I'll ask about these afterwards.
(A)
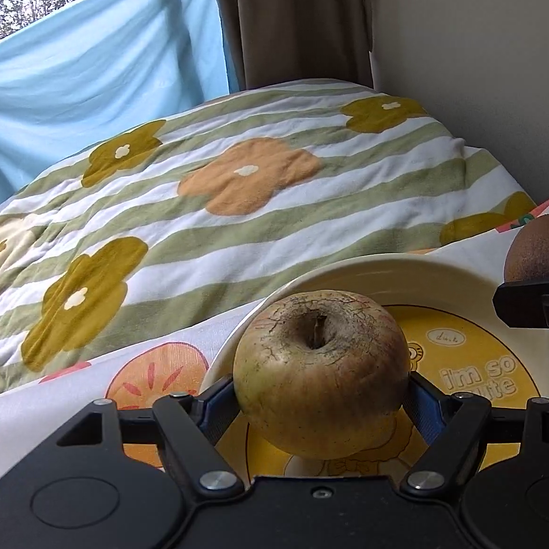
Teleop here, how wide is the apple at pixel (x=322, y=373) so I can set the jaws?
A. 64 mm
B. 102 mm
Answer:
A. 64 mm
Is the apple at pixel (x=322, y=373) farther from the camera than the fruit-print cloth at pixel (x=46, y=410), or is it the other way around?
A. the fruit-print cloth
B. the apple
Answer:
A. the fruit-print cloth
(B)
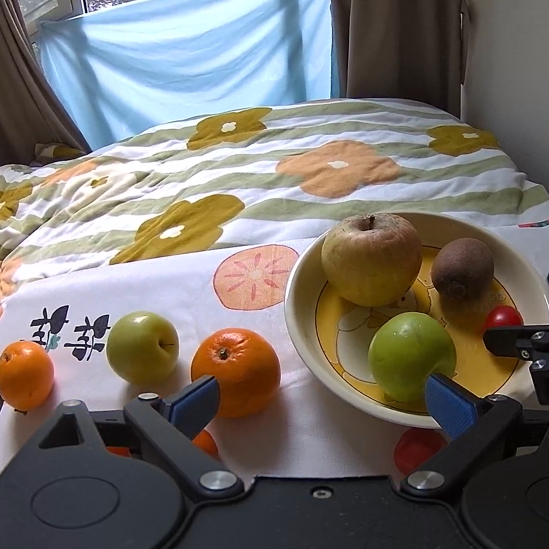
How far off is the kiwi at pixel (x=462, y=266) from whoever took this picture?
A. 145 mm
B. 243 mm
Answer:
B. 243 mm
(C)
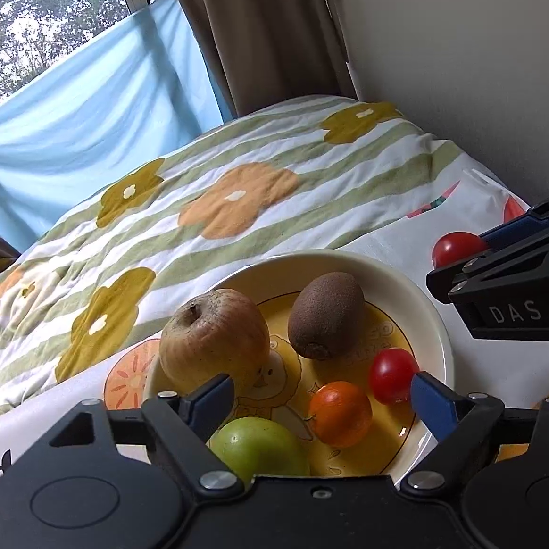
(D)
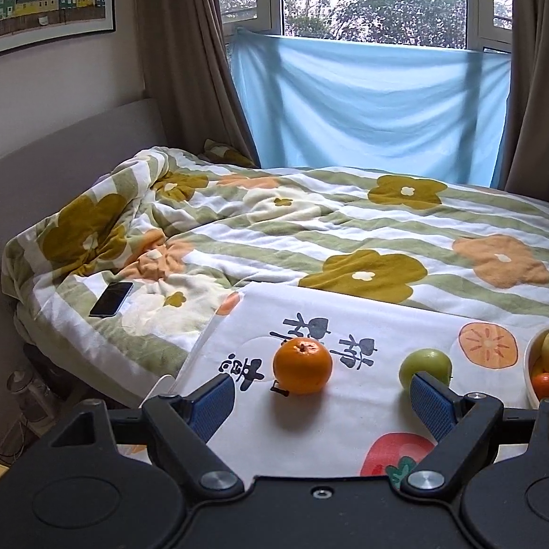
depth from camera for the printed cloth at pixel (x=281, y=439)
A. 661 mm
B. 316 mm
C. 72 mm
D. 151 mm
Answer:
B. 316 mm
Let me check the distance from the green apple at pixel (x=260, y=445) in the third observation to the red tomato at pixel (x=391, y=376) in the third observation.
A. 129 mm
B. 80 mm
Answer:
B. 80 mm
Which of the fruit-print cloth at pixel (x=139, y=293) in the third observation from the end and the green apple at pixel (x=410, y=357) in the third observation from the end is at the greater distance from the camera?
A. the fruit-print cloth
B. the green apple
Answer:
A. the fruit-print cloth
